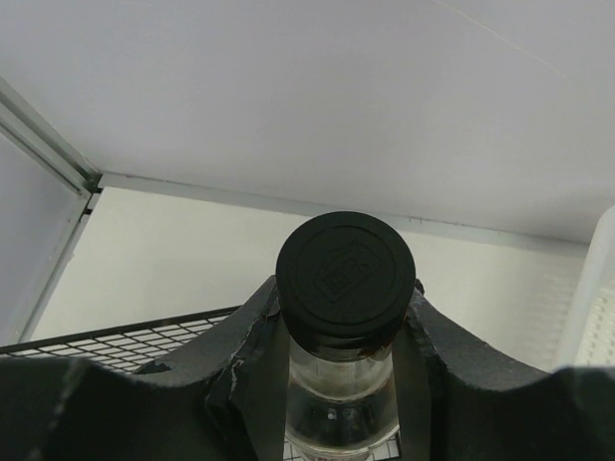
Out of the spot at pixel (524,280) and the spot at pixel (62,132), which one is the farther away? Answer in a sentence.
Of the spot at pixel (524,280) and the spot at pixel (62,132), the one with the larger depth is the spot at pixel (62,132).
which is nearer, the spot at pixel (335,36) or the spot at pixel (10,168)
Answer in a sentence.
Between the spot at pixel (335,36) and the spot at pixel (10,168), the one that comes first in depth is the spot at pixel (335,36).
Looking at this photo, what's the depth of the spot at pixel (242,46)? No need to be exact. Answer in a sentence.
In this image, the depth of the spot at pixel (242,46) is roughly 0.32m.
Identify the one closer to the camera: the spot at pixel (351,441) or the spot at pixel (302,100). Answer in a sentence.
Of the spot at pixel (351,441) and the spot at pixel (302,100), the one in front from the camera's view is the spot at pixel (351,441).
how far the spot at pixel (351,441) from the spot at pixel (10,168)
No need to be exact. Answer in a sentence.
The distance from the spot at pixel (351,441) to the spot at pixel (10,168) is 0.50m.
